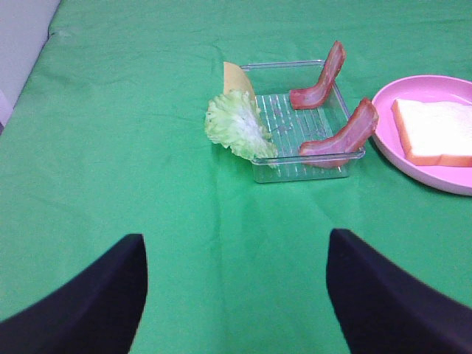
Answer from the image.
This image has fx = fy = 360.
distance from fingertips to the lettuce near (233, 123)? Use centimeters. Leave out the unit.

32.7

